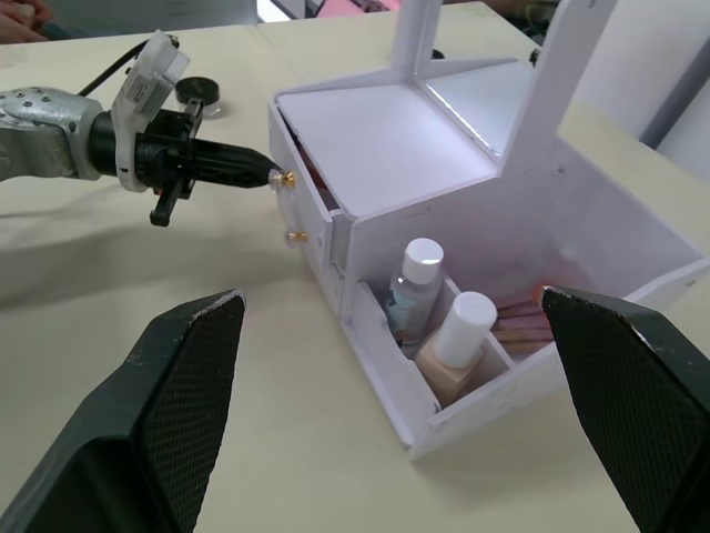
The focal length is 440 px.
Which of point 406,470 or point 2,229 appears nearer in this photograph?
point 406,470

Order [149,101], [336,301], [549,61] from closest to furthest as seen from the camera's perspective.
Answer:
[549,61]
[149,101]
[336,301]

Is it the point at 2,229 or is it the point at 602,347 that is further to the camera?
the point at 2,229

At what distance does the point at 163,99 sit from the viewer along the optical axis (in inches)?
11.40

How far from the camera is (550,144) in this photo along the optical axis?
29.1 centimetres

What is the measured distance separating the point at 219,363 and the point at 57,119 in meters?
0.305

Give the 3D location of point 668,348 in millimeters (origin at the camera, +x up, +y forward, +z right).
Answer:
(-14, 68, 49)

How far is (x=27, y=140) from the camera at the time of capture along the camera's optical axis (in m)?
0.296

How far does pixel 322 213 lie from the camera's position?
0.289m

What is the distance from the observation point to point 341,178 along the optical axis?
29.0cm

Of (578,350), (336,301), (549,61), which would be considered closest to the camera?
(578,350)

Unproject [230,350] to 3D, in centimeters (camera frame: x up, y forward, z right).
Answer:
(-1.8, 9.0, -2.6)

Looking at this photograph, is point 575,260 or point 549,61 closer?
point 549,61

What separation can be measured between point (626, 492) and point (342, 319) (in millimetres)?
272

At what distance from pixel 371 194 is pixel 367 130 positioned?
0.077 m

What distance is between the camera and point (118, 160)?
1.010 feet

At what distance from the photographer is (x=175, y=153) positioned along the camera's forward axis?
0.312 meters

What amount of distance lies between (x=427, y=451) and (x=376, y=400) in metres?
0.050

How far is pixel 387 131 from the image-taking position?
0.334m

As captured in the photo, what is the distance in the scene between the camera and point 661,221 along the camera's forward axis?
0.914 ft

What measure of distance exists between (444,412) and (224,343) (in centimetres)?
18.8

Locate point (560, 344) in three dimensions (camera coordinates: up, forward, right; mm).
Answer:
(-19, 98, 46)

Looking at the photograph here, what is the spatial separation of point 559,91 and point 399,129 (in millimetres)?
119
